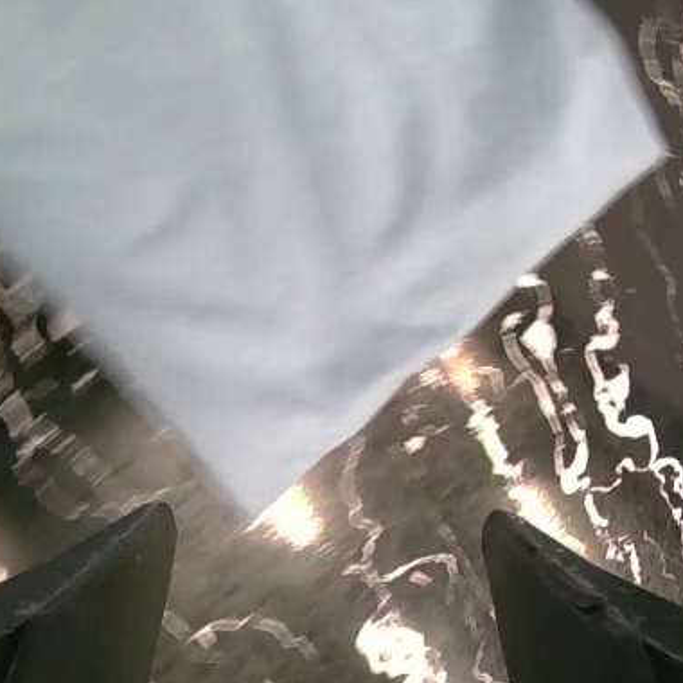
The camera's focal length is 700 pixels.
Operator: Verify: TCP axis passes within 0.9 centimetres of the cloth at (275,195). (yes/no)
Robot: no
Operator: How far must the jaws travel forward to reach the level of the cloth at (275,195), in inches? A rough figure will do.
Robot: approximately 5 inches
